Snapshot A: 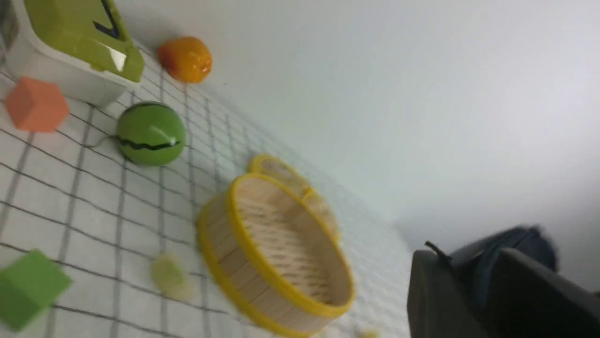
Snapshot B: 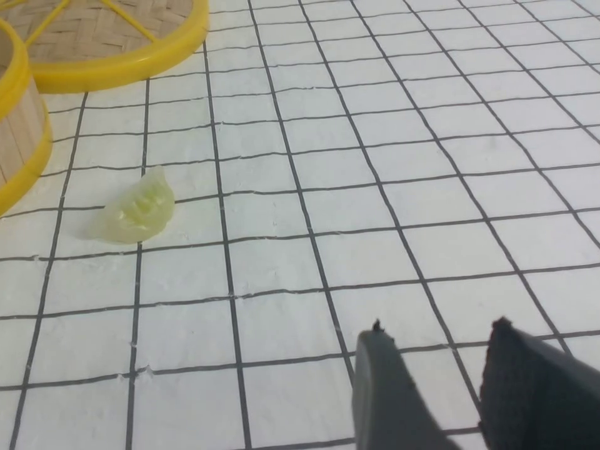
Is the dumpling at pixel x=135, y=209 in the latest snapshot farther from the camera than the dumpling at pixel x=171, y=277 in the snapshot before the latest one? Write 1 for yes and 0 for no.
0
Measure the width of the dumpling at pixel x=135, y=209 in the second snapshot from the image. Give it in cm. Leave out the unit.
4.9
